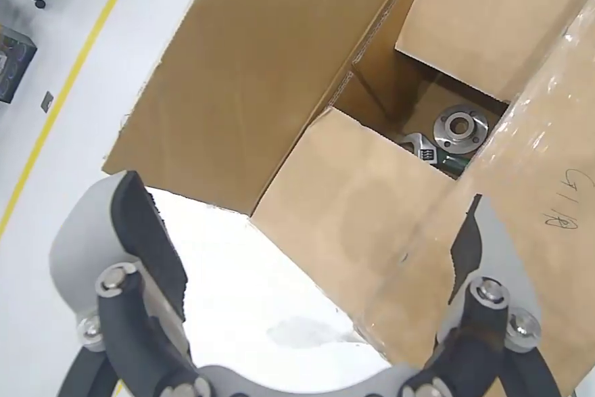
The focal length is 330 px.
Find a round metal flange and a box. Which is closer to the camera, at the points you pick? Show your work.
Round metal flange: at (461, 128), depth ≈ 34.7 cm
Box: at (293, 88), depth ≈ 25.6 cm
Depths: 25.6 < 34.7
Closer: box
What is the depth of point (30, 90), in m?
2.041
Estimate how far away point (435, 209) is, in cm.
20.9
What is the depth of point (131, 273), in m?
0.082
